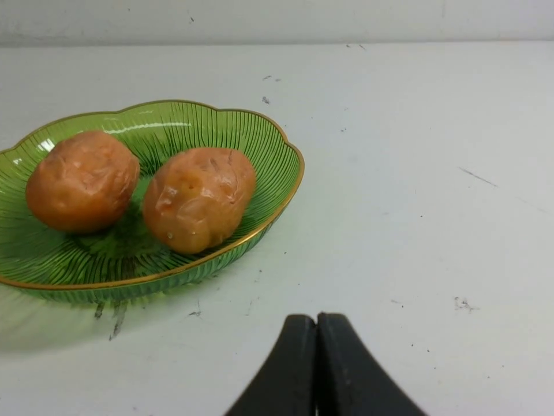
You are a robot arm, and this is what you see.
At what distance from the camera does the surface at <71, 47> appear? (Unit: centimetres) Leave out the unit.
76

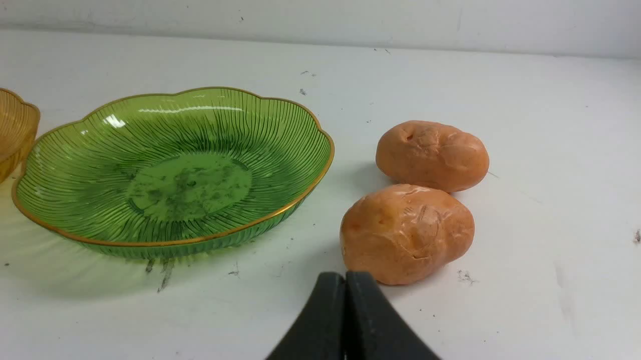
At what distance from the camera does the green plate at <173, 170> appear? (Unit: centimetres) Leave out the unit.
42

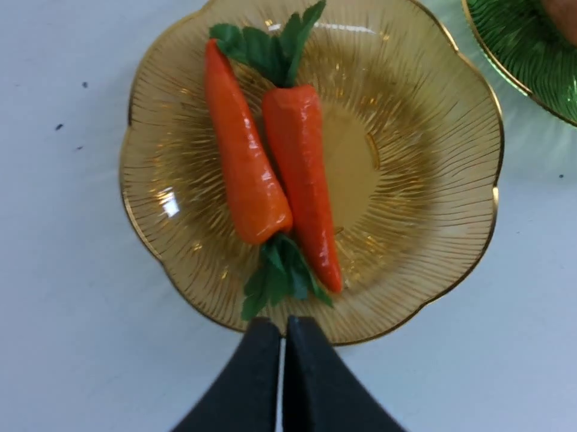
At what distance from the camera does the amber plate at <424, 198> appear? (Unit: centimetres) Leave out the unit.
37

